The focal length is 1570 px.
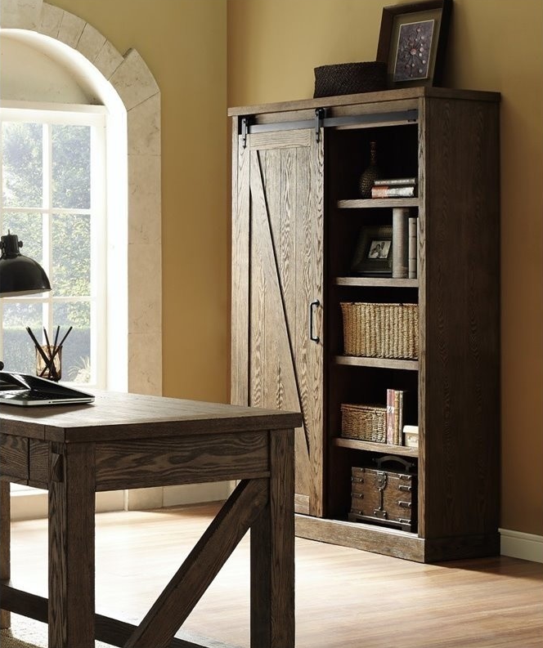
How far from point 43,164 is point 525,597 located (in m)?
4.25

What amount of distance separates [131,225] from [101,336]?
725 mm

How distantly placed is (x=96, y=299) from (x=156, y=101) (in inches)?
48.9

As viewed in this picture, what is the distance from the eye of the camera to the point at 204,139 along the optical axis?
9743 mm

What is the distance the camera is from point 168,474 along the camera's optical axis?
13.2 feet

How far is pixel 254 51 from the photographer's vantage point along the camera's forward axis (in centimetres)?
963

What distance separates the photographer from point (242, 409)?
4431mm

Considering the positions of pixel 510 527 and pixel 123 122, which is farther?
pixel 123 122

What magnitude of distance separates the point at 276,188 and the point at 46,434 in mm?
4653

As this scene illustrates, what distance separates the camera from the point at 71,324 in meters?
9.40

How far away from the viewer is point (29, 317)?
30.0 feet

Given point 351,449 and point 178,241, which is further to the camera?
point 178,241

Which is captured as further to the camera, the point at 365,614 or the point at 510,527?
the point at 510,527

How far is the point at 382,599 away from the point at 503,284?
75.3 inches

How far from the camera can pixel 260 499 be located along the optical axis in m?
4.30

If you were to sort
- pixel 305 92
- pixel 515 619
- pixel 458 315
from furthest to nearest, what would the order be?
pixel 305 92 → pixel 458 315 → pixel 515 619

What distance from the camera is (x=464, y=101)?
736 cm

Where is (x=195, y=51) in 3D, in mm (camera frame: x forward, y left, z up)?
(9678, 471, 1676)

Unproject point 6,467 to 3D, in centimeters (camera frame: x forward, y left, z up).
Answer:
(420, 71, -38)

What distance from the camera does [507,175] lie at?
7475mm

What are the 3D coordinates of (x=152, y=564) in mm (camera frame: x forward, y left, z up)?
(7260, 549, -1110)

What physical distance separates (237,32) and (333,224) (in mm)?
2312

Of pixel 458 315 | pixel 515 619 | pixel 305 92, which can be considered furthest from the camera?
pixel 305 92
